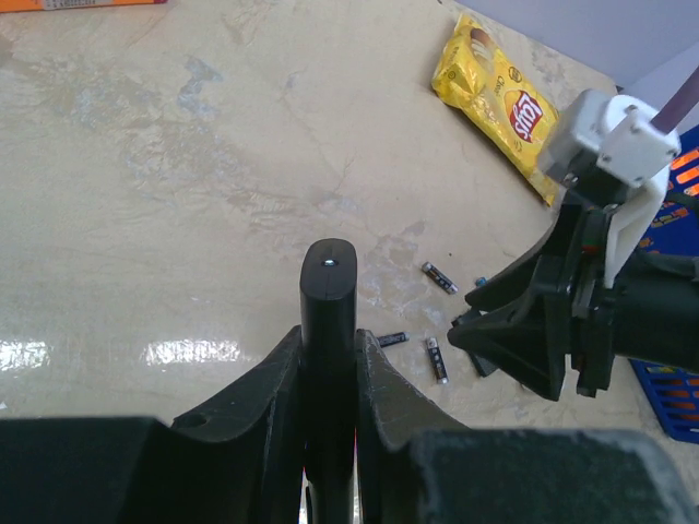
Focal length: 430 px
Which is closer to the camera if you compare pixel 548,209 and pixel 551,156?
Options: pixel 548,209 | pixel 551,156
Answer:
pixel 551,156
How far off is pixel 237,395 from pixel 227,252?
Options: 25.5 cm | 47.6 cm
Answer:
25.5 cm
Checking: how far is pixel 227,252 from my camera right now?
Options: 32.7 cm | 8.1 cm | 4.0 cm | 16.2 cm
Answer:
32.7 cm
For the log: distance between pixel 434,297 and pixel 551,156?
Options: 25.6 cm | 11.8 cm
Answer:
25.6 cm
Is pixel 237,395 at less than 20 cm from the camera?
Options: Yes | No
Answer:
Yes
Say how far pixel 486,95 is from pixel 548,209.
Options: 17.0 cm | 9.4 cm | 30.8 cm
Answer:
17.0 cm
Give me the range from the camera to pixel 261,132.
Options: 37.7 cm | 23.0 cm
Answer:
37.7 cm
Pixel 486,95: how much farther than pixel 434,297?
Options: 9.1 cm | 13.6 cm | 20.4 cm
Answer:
9.1 cm
